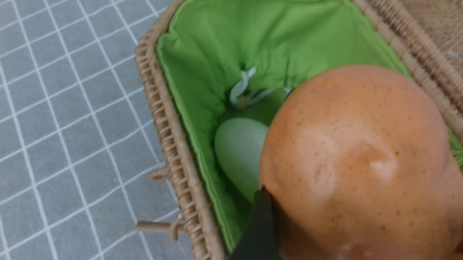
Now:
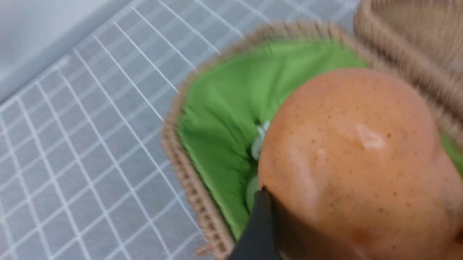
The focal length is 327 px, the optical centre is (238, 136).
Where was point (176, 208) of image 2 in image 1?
[138, 138]
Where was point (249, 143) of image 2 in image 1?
[229, 86]
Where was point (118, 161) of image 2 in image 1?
[82, 80]
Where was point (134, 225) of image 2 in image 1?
[88, 149]
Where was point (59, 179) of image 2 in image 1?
[12, 86]
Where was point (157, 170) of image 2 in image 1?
[124, 98]
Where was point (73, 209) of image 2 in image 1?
[23, 120]
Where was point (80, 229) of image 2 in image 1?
[26, 142]
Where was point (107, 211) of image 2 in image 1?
[60, 128]
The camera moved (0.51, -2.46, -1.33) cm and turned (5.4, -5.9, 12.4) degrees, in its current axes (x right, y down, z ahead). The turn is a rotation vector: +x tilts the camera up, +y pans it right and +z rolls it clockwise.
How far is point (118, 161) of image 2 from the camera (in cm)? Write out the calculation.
Match in image 1: (82, 80)
Lens distortion: small
Without the rotation = (82, 80) rotated by (-5.4, 5.9, -12.4) degrees = (118, 142)
Disparity in y = 142 − 161 = -19 px
Pixels from centre = 142 − 136 = 6 px
Depth = (focal length × move down − pixels from centre × move ahead) / disparity = (327 × (-2.46) − 6 × (-1.33)) / (-19) = (-804.42 − (-7.98)) / (-19) = -796.44 / (-19) = 41.9 cm
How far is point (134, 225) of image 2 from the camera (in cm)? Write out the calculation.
Match in image 1: (88, 149)
Lens distortion: small
Without the rotation = (88, 149) rotated by (-5.4, 5.9, -12.4) degrees = (135, 206)
Disparity in y = 206 − 225 = -19 px
Pixels from centre = 206 − 136 = 70 px
Depth = (focal length × move down − pixels from centre × move ahead) / disparity = (327 × (-2.46) − 70 × (-1.33)) / (-19) = (-804.42 − (-93.1)) / (-19) = -711.32 / (-19) = 37.4 cm
